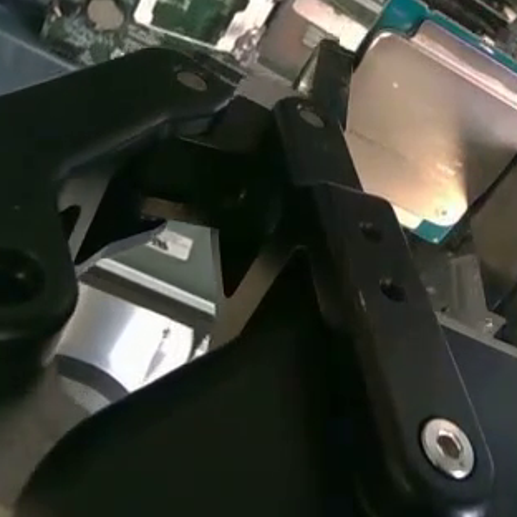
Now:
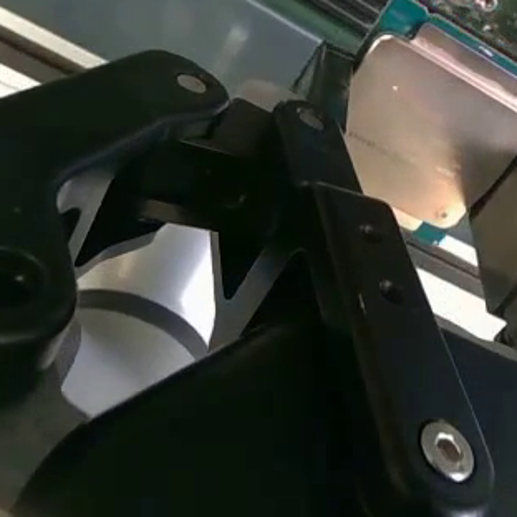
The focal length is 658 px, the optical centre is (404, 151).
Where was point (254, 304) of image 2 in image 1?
on the gripper
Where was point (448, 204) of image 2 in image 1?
moved
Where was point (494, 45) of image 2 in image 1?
hidden
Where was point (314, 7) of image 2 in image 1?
hidden
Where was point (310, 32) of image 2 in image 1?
hidden
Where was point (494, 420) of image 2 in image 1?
on the gripper
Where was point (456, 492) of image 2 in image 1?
on the gripper
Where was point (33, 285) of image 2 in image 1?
on the gripper
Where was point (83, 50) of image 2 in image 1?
out of view
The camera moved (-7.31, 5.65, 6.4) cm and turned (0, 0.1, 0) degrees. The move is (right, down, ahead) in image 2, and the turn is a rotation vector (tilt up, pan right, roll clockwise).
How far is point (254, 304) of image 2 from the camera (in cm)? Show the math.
Same point in image 1: it moves with the camera, so can't triangulate
Estimated depth: about 9.4 cm
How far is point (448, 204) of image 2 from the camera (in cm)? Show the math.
Same point in image 1: it moved, so can't triangulate
Estimated depth: about 15.6 cm
